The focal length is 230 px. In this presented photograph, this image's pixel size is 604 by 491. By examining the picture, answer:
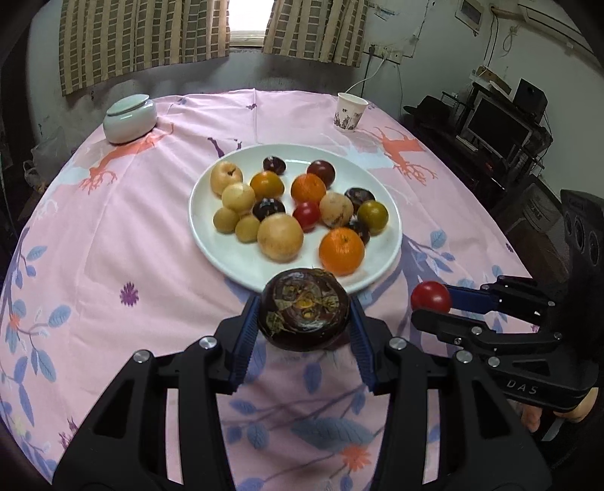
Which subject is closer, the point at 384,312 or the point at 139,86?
the point at 384,312

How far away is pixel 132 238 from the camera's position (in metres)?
0.225

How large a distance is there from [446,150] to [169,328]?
1.265 meters

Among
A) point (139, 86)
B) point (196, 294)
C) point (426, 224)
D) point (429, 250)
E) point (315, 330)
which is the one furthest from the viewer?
point (139, 86)

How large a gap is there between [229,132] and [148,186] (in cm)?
21.1

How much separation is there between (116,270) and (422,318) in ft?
0.968

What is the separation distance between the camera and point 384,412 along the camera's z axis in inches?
6.00

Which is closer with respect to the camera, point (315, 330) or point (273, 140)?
point (315, 330)

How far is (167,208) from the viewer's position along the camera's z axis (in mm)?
264

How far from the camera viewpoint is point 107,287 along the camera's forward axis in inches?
7.17

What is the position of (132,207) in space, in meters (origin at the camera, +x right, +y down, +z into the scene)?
(-0.233, -0.044, 0.255)

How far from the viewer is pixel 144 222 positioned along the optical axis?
0.245 meters

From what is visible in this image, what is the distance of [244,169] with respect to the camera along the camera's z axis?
12.16 inches

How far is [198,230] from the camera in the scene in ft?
0.705

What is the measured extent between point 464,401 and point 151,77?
1.329 m

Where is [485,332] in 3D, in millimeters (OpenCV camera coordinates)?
(107, 54, 96)

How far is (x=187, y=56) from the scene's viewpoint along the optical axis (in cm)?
66.8
